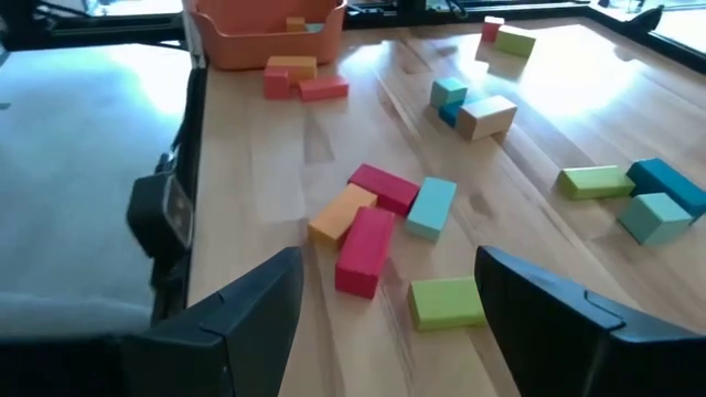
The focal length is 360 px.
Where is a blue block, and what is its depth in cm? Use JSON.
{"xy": [427, 215], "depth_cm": 29.5}
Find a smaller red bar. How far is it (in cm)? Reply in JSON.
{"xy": [364, 251], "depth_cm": 25.1}
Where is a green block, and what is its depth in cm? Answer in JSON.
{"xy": [591, 182], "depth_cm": 33.4}
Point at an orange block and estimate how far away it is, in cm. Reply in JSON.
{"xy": [329, 225], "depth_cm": 28.4}
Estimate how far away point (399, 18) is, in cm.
63.6
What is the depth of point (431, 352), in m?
0.232
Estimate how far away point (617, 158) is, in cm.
38.8
